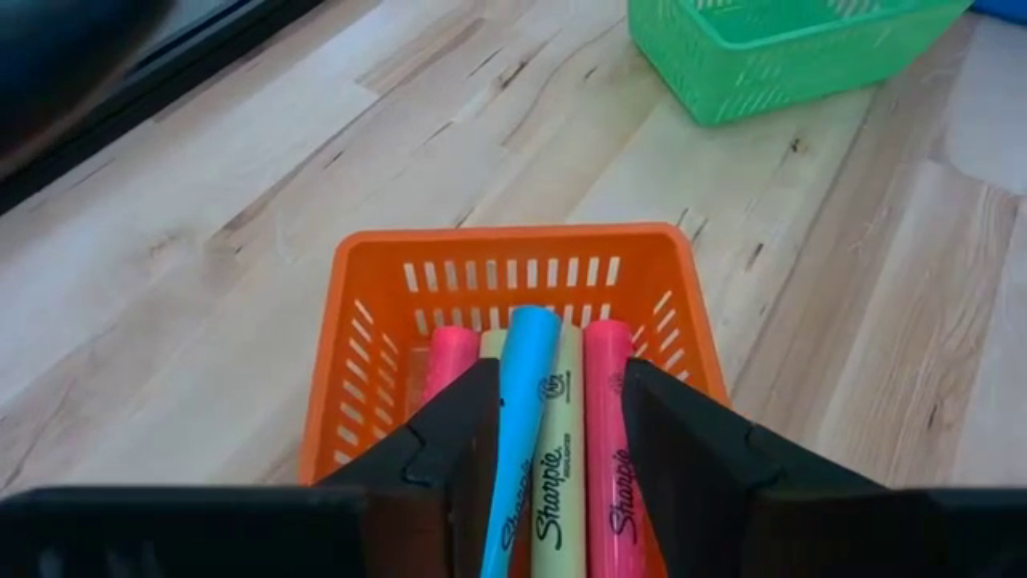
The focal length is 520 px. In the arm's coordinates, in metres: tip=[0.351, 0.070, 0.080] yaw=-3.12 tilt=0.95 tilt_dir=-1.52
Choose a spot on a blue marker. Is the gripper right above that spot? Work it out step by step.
Blue marker: at (533, 336)
Where the gripper would land: (557, 474)
Error right in the picture ≈ -0.007 m
Error up in the picture ≈ 0.040 m
Picture right, in the arm's axes = (cos(yaw), sin(yaw)) = (cos(-3.12), sin(-3.12)) = (-1.000, -0.022)
Picture up, in the arm's axes = (-sin(yaw), cos(yaw)) = (0.022, -1.000)
Move = error right × picture right + error up × picture up = -0.007 × (-1.000, -0.022) + 0.040 × (0.022, -1.000) = (0.008, -0.040) m
Target = tip + move = (0.351, 0.070) + (0.008, -0.040) = (0.359, 0.030) m
Length of the move = √(0.008² + (-0.040)²) = 0.041 m
Lined up (within 0.02 m)? 0.041 ≥ 0.02, so no
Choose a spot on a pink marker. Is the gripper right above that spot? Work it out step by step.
Pink marker: at (615, 498)
Where the gripper would land: (557, 474)
Error right in the picture ≈ 0.018 m
Error up in the picture ≈ -0.007 m
Picture right, in the arm's axes = (cos(yaw), sin(yaw)) = (cos(-3.12), sin(-3.12)) = (-1.000, -0.022)
Picture up, in the arm's axes = (-sin(yaw), cos(yaw)) = (0.022, -1.000)
Move = error right × picture right + error up × picture up = 0.018 × (-1.000, -0.022) + (-0.007) × (0.022, -1.000) = (-0.018, 0.007) m
Target = tip + move = (0.351, 0.070) + (-0.018, 0.007) = (0.333, 0.077) m
Length of the move = √((-0.018)² + 0.007²) = 0.019 m
Lined up (within 0.02 m)? 0.019 < 0.02, so yes
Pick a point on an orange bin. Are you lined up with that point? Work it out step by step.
Orange bin: at (419, 280)
Where the gripper would land: (557, 474)
Error right in the picture ≈ -0.046 m
Error up in the picture ≈ 0.059 m
Picture right, in the arm's axes = (cos(yaw), sin(yaw)) = (cos(-3.12), sin(-3.12)) = (-1.000, -0.022)
Picture up, in the arm's axes = (-sin(yaw), cos(yaw)) = (0.022, -1.000)
Move = error right × picture right + error up × picture up = -0.046 × (-1.000, -0.022) + 0.059 × (0.022, -1.000) = (0.047, -0.058) m
Target = tip + move = (0.351, 0.070) + (0.047, -0.058) = (0.398, 0.012) m
Length of the move = √(0.047² + (-0.058)²) = 0.075 m
Lined up (within 0.02 m)? 0.075 ≥ 0.02, so no
